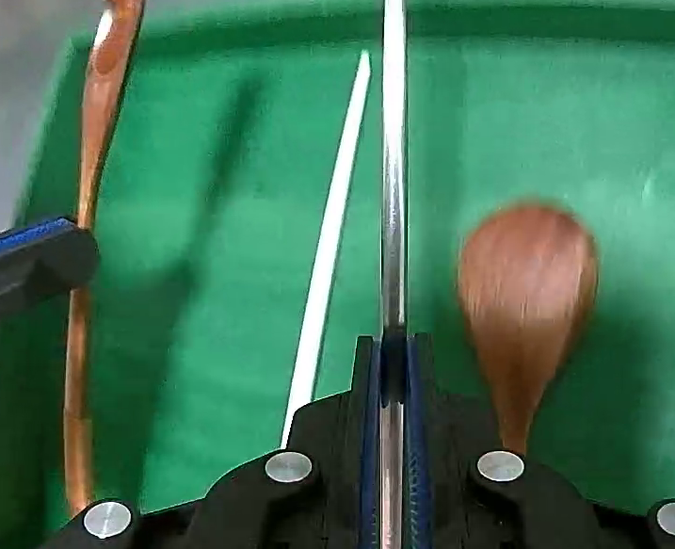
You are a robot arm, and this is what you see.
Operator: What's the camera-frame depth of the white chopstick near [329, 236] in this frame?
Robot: Roughly 209 millimetres.
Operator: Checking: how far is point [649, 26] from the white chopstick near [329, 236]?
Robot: Roughly 133 millimetres.
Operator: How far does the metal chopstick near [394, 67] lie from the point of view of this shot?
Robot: Roughly 130 millimetres.
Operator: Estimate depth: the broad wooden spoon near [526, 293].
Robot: Roughly 165 millimetres.
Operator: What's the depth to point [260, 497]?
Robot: Roughly 76 millimetres.
